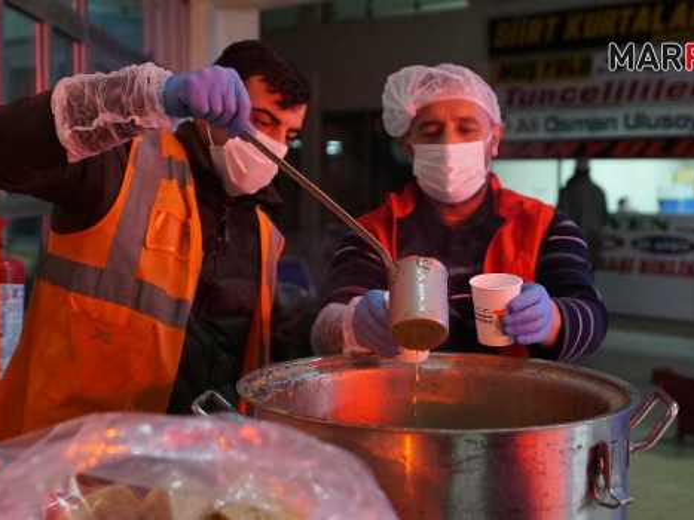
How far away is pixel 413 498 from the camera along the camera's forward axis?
43.8 inches

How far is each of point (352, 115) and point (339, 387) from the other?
969cm

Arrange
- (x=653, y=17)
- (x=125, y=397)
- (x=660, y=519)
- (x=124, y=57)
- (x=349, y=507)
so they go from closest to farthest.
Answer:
(x=349, y=507) < (x=125, y=397) < (x=660, y=519) < (x=124, y=57) < (x=653, y=17)

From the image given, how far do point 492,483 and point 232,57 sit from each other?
1.28m

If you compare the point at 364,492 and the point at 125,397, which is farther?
the point at 125,397

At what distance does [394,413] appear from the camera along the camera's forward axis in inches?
65.0

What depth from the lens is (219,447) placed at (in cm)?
104

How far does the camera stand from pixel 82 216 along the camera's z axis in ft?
5.66

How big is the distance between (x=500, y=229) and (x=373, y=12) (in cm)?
917

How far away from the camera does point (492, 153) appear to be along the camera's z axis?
7.47 ft

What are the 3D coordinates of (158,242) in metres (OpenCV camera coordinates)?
(-0.39, -0.04, 1.78)

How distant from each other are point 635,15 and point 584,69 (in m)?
0.77

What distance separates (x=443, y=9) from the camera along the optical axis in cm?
1023

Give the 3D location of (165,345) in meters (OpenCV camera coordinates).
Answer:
(-0.37, 0.17, 1.76)

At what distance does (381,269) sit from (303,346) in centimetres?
35

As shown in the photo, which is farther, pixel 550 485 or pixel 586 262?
pixel 586 262

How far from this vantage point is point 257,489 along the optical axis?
1.02m

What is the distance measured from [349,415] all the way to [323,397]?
3.2 inches

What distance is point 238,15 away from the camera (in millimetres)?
4506

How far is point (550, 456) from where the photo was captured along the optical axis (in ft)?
3.66

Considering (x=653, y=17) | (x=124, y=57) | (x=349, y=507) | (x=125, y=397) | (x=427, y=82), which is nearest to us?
(x=349, y=507)

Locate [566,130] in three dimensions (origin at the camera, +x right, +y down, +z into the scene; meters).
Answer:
(2.43, -1.44, 9.55)

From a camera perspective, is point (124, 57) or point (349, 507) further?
point (124, 57)
